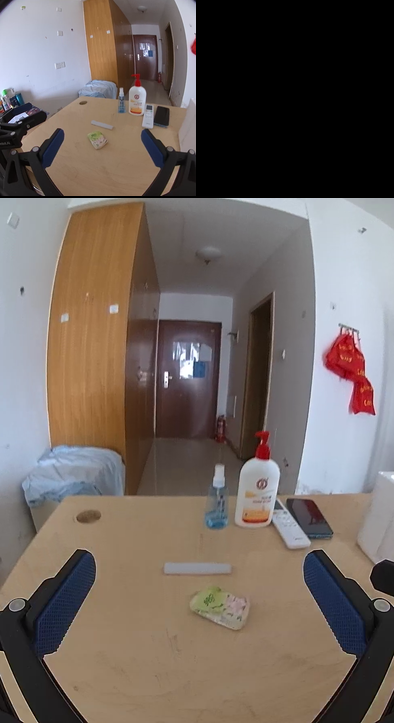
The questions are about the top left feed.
Query: The point at (47,45) or the point at (91,139), farther from camera?
Result: The point at (47,45)
Query: Taking depth into account, what's the distance between the point at (135,31) and the point at (158,40)?
Result: About 1.02 meters
Query: Work out how far the point at (173,102) is from the camera's viewpoint.
Result: About 1.57 meters
